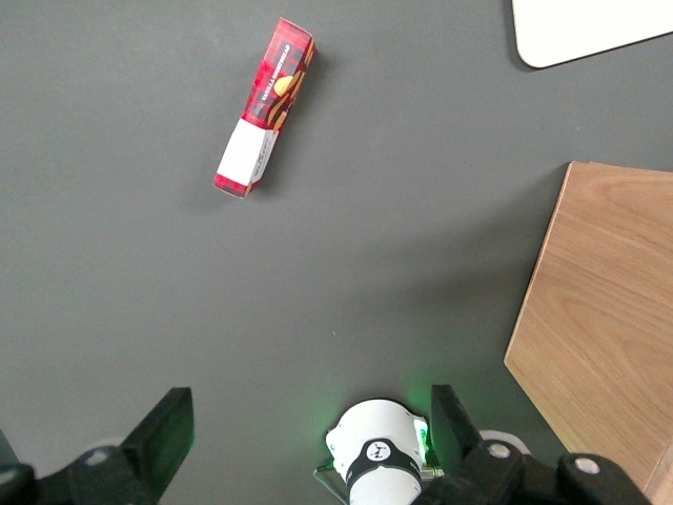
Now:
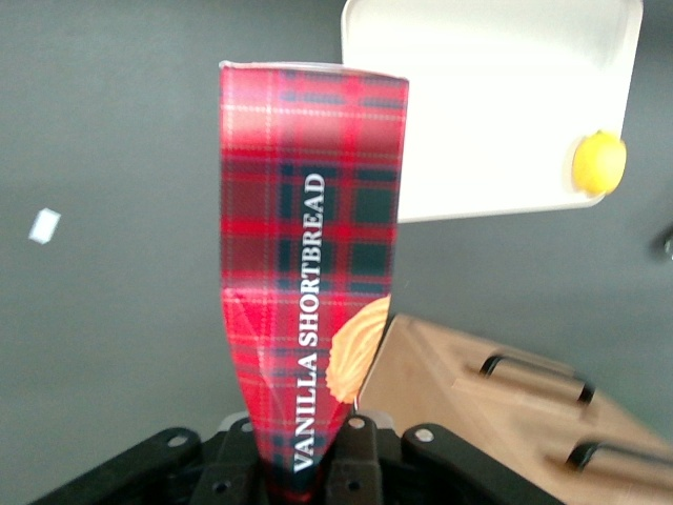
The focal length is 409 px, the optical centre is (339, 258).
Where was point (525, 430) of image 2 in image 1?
out of view
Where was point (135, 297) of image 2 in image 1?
[340, 171]
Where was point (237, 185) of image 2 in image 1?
moved
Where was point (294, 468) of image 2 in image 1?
moved
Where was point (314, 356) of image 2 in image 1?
out of view
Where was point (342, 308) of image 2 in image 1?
out of view
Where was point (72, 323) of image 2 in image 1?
[294, 201]
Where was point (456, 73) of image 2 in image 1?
out of view
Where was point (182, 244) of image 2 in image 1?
[376, 116]
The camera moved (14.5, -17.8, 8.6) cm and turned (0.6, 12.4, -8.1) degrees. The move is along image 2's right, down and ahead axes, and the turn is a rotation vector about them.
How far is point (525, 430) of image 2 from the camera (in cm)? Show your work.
Same point in image 1: out of view, so can't triangulate
Estimated depth: about 39.2 cm
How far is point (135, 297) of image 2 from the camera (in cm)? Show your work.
Same point in image 1: (340, 171)
Lens distortion: small
With the camera's turn undone = (340, 171) rotated by (-0.6, -12.4, 8.1) degrees = (263, 168)
Parallax in y = 168 - 297 = -129 px
Pixels from centre = 168 - 258 = -90 px
Depth = (focal length * move down - pixels from centre * move ahead) / parallax = (409 * (-17.8) - (-90) * 8.6) / (-129) = (-7280.2 - (-774)) / (-129) = -6506.2 / (-129) = 50.4 cm
